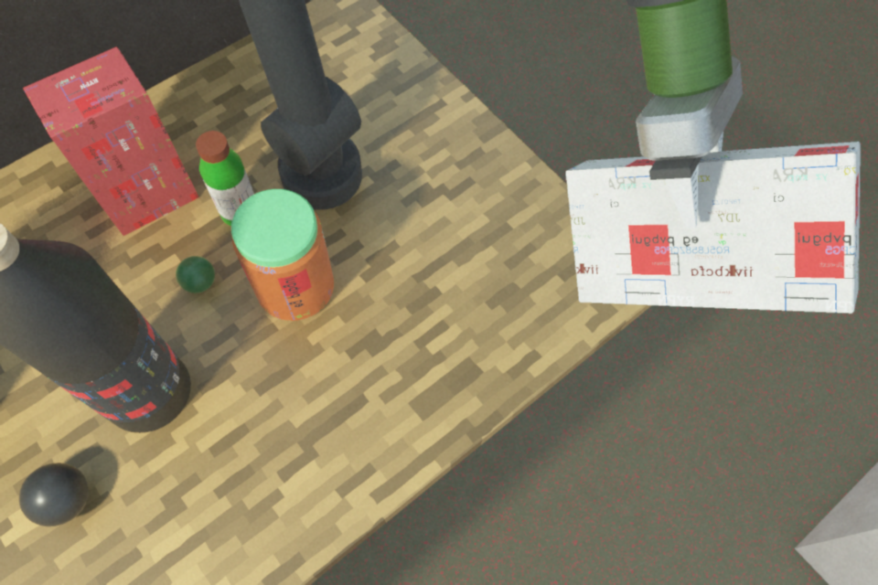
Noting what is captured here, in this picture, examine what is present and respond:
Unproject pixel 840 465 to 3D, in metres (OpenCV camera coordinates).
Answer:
(0.821, 0.354, 1.497)

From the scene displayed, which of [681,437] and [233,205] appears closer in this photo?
[233,205]

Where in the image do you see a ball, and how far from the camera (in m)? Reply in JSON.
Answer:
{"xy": [195, 274], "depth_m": 0.761}

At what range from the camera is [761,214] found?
16.71 inches

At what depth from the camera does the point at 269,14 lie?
24.28 inches

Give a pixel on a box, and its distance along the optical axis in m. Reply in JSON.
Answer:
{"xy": [739, 239], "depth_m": 0.435}

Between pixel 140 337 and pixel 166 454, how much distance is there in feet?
0.533

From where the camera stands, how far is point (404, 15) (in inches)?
78.43

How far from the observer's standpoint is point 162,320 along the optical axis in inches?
30.62

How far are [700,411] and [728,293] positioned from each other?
1176 millimetres

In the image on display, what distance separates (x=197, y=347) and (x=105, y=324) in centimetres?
21.9

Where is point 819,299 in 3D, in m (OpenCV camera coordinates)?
(0.219, 0.004, 0.423)

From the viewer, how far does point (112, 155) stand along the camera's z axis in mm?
716

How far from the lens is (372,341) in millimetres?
774

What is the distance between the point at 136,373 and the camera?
62.3 cm

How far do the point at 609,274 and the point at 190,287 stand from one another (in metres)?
0.465

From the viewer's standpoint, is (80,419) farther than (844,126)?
No

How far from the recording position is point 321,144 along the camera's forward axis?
2.449 feet

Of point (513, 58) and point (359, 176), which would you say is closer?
point (359, 176)
